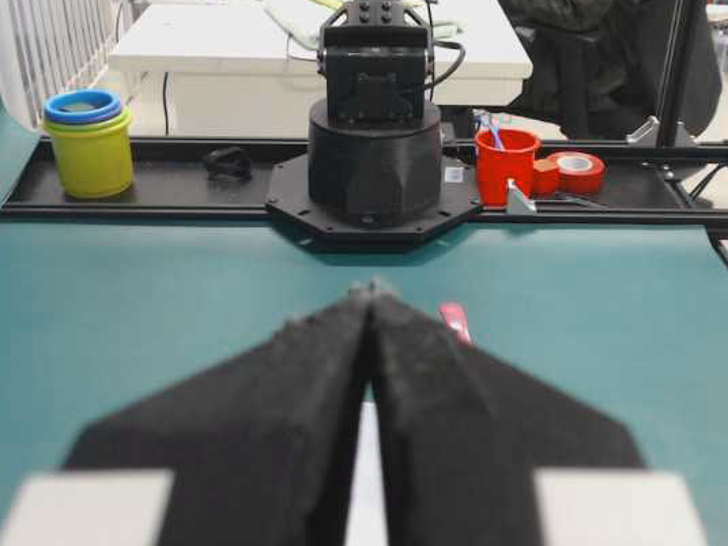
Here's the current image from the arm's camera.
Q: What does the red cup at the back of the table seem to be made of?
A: Plastic
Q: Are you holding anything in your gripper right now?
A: No, my gripper doesn't appear to be holding anything.
Q: I'm wondering how far the yellow cup at [89, 142] is from the red cup at [506, 166]. Measure in cm. Reply in plain English.
A: 38.5 cm or so.
Q: Is the red cup at [506, 166] more in the foreground than the spot at pixel [244, 27]?
A: Yes
Q: Distance of the yellow cup at [89, 142] from the lens? Measure in cm. Reply in plain English.
A: That's 79.2 cm.
Q: I wonder if the spot at pixel [638, 2] is further away from the camera than the spot at pixel [398, 149].
A: Yes
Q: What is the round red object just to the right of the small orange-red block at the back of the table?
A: It looks like a roll of red tape.
